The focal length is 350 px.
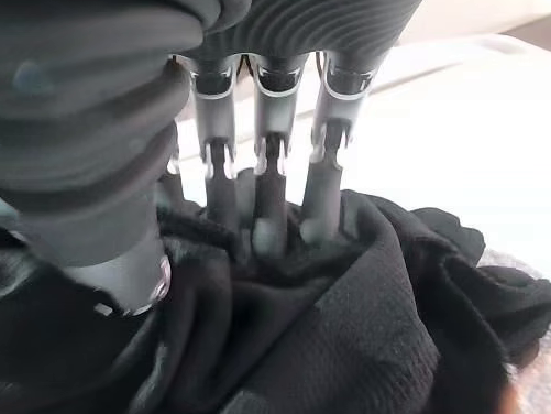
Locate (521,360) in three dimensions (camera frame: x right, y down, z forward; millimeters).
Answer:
(103, 65, 156)

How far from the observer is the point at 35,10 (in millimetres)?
42

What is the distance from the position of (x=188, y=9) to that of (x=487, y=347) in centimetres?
13.2

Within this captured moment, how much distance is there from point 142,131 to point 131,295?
47 mm

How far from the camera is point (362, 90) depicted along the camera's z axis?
0.123 m

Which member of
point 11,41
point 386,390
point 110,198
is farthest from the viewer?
point 386,390

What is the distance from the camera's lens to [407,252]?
0.151 meters

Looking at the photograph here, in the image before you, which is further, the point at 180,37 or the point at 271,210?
the point at 271,210

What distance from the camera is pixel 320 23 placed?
9.4 cm

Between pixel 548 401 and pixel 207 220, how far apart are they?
156 mm

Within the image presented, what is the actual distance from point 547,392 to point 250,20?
18.2 centimetres

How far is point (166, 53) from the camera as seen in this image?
0.061 m

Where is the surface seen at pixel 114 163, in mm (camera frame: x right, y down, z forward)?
(-31, -8, 64)

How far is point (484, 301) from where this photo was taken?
0.149m

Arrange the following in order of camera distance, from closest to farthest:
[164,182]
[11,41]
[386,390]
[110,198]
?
[11,41]
[110,198]
[386,390]
[164,182]

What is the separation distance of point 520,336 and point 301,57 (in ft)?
0.466

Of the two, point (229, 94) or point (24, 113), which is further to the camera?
point (229, 94)

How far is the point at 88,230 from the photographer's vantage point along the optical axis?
0.228ft

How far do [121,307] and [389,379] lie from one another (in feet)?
0.246

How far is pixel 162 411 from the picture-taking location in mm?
85

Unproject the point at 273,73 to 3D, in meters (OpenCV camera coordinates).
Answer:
(-0.001, -0.046, 0.121)

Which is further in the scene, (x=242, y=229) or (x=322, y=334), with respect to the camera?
(x=242, y=229)

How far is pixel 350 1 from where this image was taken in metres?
0.087
